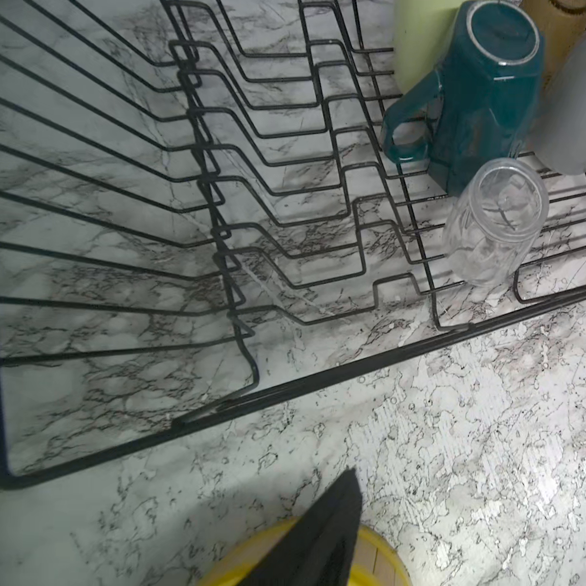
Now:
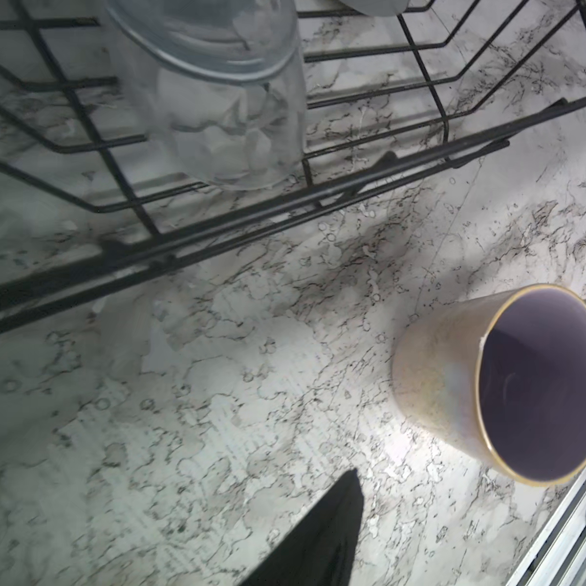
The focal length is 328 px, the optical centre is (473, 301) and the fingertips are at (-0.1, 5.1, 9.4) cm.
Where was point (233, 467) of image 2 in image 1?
[445, 463]
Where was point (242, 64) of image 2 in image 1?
[513, 234]
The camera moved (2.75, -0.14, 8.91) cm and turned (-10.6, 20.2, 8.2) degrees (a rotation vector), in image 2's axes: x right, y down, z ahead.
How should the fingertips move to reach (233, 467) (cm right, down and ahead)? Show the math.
Match in image 1: (445, 463)
Lens distortion: small
With the camera's turn undone = (445, 463) rotated by (10.6, -20.2, -8.2) degrees = (347, 413)
Disparity in x = 347 - 233 = 114 px
Pixels from centre = 347 - 473 = -126 px
Depth = (focal length * move right - pixels from centre * move ahead) / disparity = (328 * 2.75 - (-126) * 8.91) / 114 = (902 - (-1122.66)) / 114 = 2024.66 / 114 = 17.8 cm
Right of the camera: about -13.2 cm
Down from the camera: about 8.4 cm
Offset = (right, down, depth) - fingertips = (-13.2, 8.4, 17.8) - (-0.1, 5.1, 9.4) = (-13.1, 3.3, 8.4) cm
Between the fingers? no
